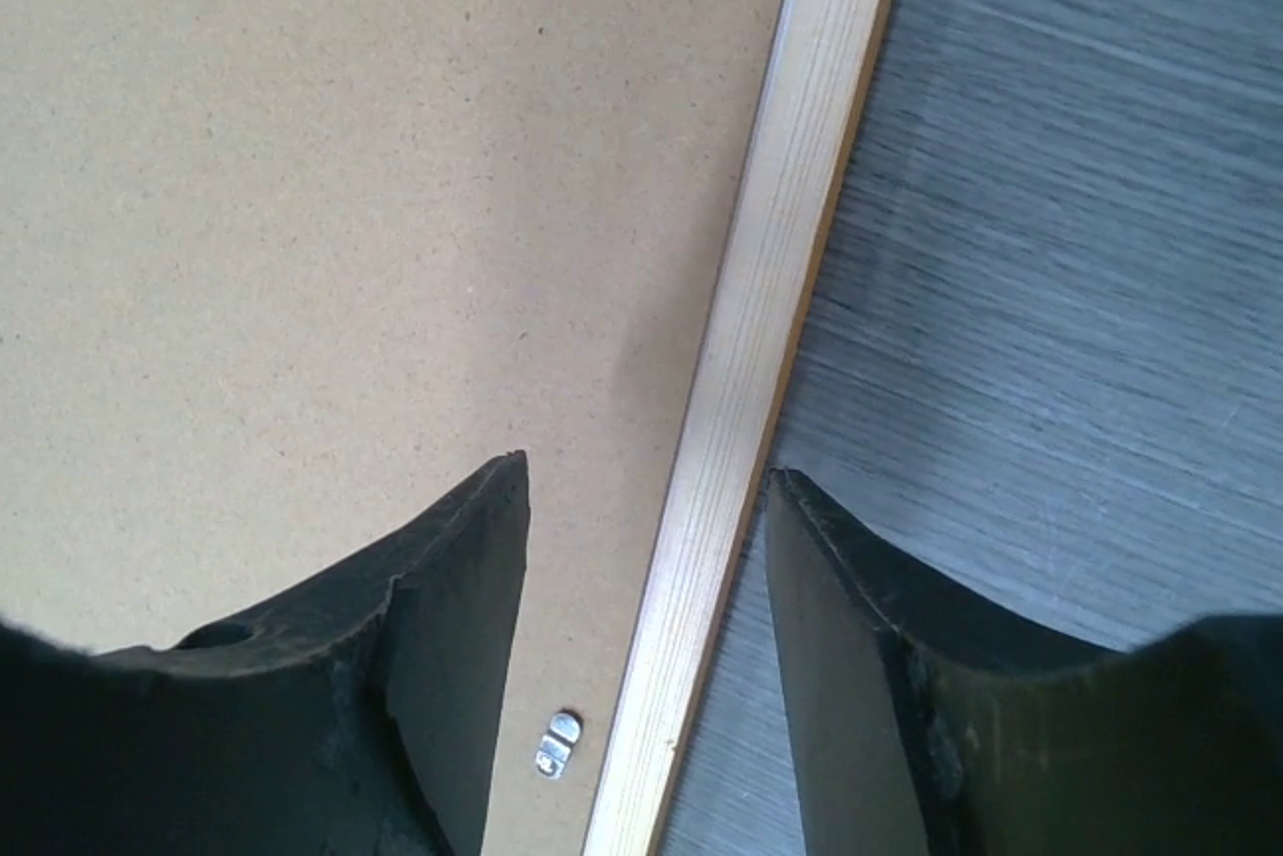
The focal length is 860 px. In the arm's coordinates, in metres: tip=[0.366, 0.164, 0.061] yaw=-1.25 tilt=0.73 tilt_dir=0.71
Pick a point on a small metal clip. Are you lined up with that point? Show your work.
Small metal clip: at (561, 736)
Where the gripper would land if lowered vertically: (707, 417)
Offset right in the image ≈ -0.039 m
Offset up in the image ≈ -0.092 m
Image right, in the arm's axes = (cos(yaw), sin(yaw)) = (cos(-1.25), sin(-1.25)) = (0.315, -0.949)
Image up, in the arm's axes = (-sin(yaw), cos(yaw)) = (0.949, 0.315)
Move = offset right × image right + offset up × image up = -0.039 × (0.315, -0.949) + (-0.092) × (0.949, 0.315) = (-0.100, 0.008) m
Goal = tip + move = (0.366, 0.164) + (-0.100, 0.008) = (0.266, 0.172) m
Distance to move = √((-0.100)² + 0.008²) = 0.100 m
Lined up (within 0.02 m)? 0.100 ≥ 0.02, so no
